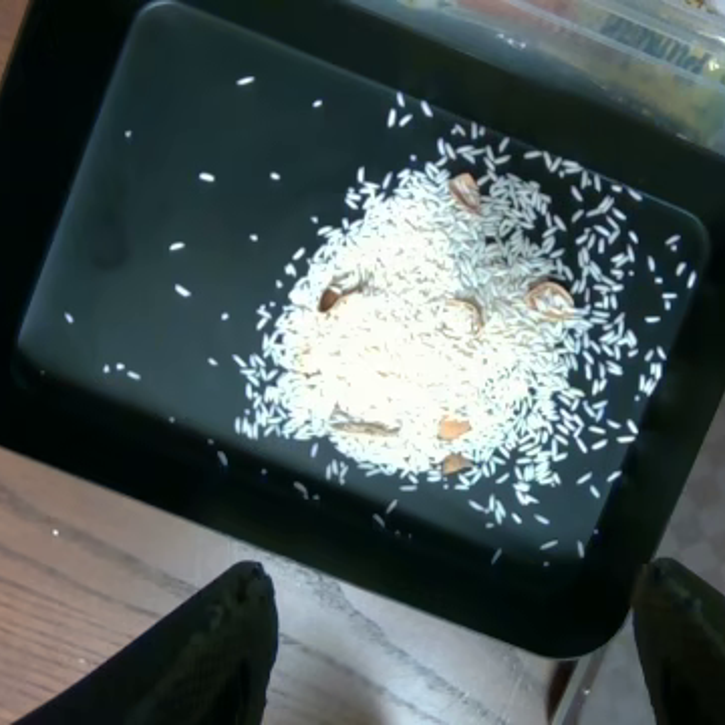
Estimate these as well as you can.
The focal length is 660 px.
Input: In which direction and by how much should the end effector translate sideways to align with the shallow black rectangular tray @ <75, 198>? A rough figure will do. Tell me briefly.
Output: About 150mm left, I think.
Input: What's the forward offset of the shallow black rectangular tray from the fingertips along the tool axis? A rough figure will do. Tell me briefly.
Output: 191mm or so.
Input: Along the gripper's own up/down axis, how far is the shallow black rectangular tray from the gripper's pointing line? A rough figure will do. Tell me briefly.
Output: Looks like 17mm up.
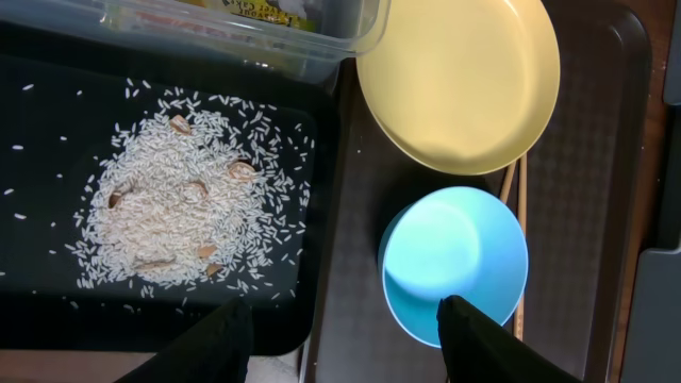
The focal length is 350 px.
Input: In which direction and by how much should the end effector translate sideways to align with the shallow black rectangular tray @ <69, 64>? A rough figure will do. Tell me briefly.
Output: About 184mm left, I think.
Input: What's the forward offset of the shallow black rectangular tray @ <69, 64> from the fingertips along the tool axis? A rough figure will do. Tell me briefly.
Output: 174mm or so.
Input: Along the gripper's own up/down axis, how far is the shallow black rectangular tray @ <69, 64> from the gripper's pointing line? A rough figure will do. Tell me briefly.
Output: Looks like 48mm up.
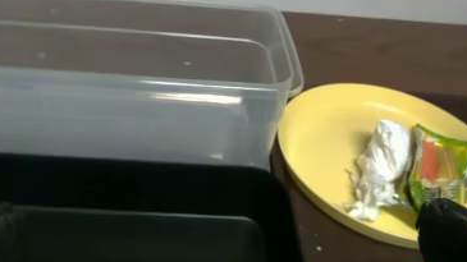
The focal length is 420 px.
Input: In which direction and by how much should the end effector translate sideways to align with the white tissue? A rough figure will do. Tell me briefly.
Output: About 127mm right, I think.
Input: What's the forward offset of the white tissue from the fingertips along the tool axis? A rough figure will do. Tell me briefly.
Output: 190mm or so.
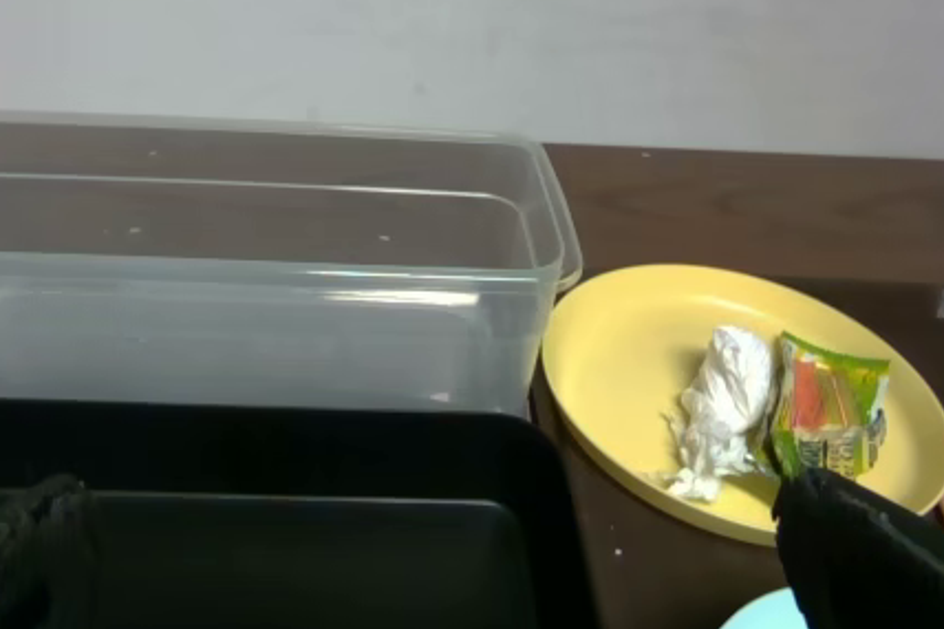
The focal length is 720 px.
Input: In which direction and by how much should the end effector translate sideways to align with the shallow black tray @ <320, 530>? A rough figure will do. Tell me briefly.
Output: About 44mm left, I think.
Input: What's the forward offset of the shallow black tray @ <320, 530> from the fingertips along the tool axis? A rough figure will do. Tell me briefly.
Output: 131mm or so.
